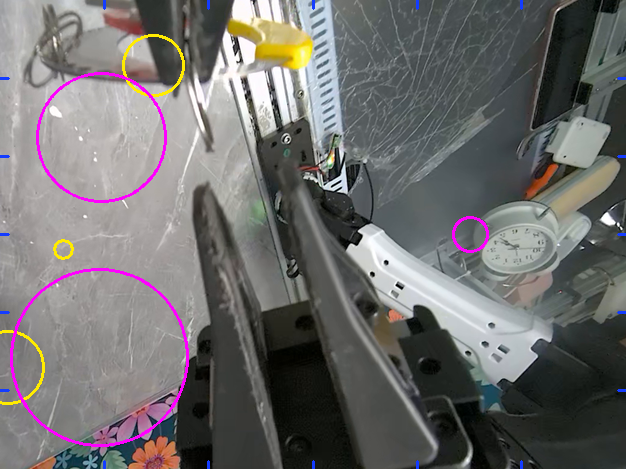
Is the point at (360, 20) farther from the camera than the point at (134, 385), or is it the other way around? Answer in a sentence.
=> The point at (134, 385) is the farther one.
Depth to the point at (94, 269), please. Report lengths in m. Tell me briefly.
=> Around 0.493m.
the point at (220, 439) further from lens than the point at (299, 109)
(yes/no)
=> no
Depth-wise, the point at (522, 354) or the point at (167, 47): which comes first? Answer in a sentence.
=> The closer one is the point at (167, 47).
